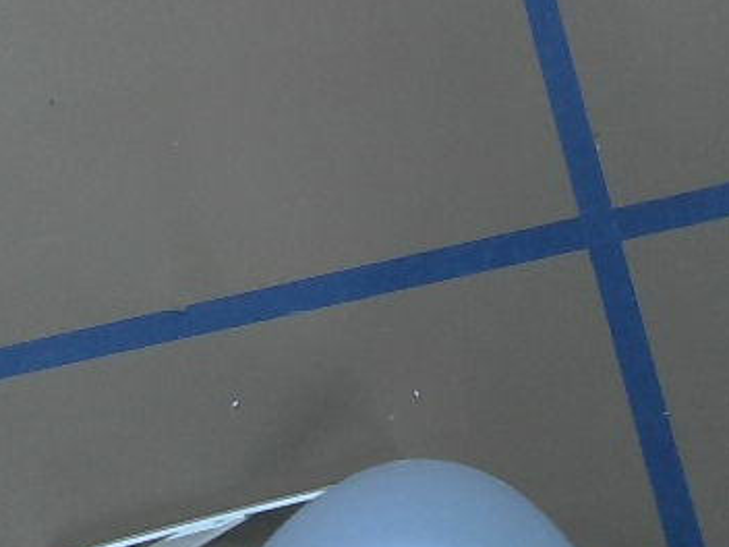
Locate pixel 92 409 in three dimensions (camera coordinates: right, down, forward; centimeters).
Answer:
(-8.7, 4.3, 30.8)

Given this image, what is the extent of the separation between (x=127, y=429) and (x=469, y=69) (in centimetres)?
15.8

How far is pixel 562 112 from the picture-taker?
301 millimetres

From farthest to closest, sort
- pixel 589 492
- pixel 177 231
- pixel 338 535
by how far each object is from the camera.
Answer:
pixel 177 231
pixel 589 492
pixel 338 535

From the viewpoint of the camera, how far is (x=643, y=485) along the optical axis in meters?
0.288

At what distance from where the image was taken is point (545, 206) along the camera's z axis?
29.8 cm

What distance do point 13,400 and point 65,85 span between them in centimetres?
10.6

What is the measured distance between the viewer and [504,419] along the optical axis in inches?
11.57

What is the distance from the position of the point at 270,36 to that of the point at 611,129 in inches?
4.50

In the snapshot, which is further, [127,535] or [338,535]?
[127,535]

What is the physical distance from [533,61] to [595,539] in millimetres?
146

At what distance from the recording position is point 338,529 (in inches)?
6.07

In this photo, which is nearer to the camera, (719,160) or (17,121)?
(719,160)

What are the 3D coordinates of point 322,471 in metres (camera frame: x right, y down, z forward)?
(-0.013, 0.060, 0.298)

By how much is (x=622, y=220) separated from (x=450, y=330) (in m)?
0.062

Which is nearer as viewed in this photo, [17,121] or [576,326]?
[576,326]

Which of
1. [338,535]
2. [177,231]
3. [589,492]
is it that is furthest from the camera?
[177,231]

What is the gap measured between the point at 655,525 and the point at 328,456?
98 mm

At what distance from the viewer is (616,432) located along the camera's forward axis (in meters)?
0.290

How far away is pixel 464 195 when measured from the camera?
0.989 ft

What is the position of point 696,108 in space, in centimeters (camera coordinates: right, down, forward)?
(10.2, -5.1, 29.6)

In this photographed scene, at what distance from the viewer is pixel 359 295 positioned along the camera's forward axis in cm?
30.2

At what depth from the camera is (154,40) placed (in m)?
0.318
